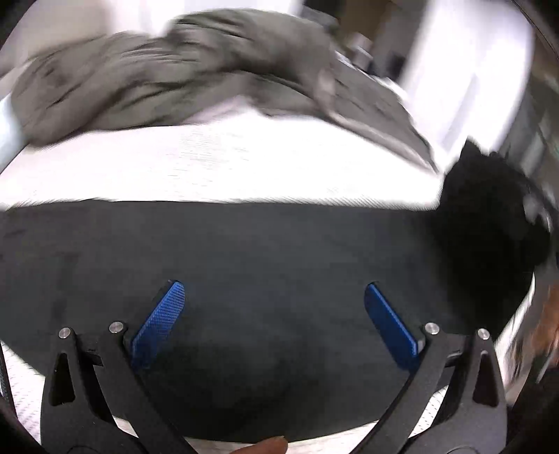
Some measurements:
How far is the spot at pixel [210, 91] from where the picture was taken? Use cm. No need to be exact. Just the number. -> 44
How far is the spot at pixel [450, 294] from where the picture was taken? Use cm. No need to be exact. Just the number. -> 22
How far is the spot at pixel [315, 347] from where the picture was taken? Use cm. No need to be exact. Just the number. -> 16
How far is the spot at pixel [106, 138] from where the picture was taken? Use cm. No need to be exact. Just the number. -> 34
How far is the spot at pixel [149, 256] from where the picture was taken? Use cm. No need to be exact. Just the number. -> 19
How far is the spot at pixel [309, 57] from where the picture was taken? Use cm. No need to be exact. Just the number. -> 53
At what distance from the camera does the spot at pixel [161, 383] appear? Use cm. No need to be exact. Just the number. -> 11
